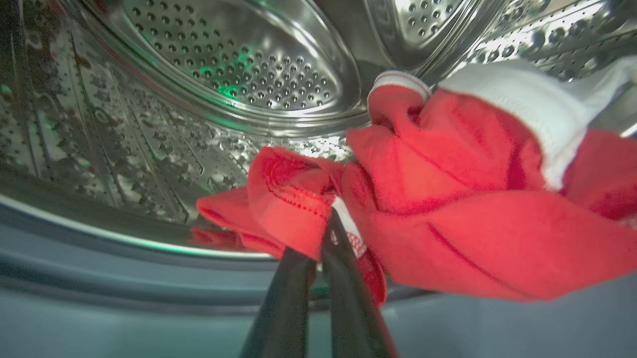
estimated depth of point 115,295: 12 cm
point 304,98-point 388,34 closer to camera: Point 388,34
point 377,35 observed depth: 29 cm
